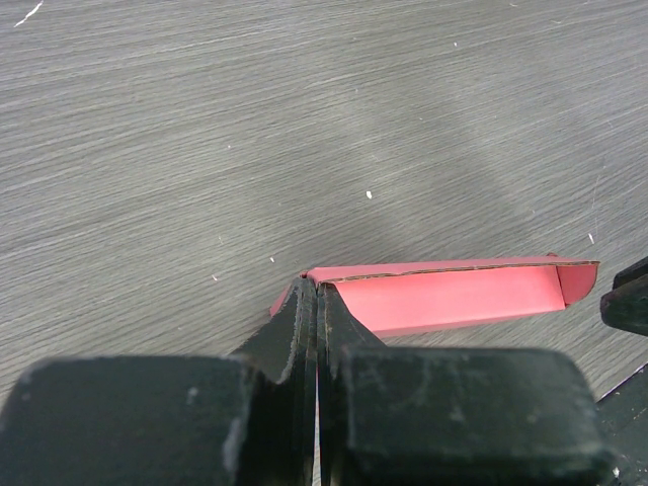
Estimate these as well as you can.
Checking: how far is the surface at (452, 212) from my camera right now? Close to 0.281 meters.
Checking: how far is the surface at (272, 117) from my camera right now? Close to 0.266 meters.
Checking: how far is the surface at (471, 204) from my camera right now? Close to 0.288 meters.
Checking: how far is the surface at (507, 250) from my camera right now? Close to 0.283 meters.
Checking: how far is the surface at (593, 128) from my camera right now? Close to 0.350 meters.
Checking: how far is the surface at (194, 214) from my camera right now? Close to 0.232 meters.
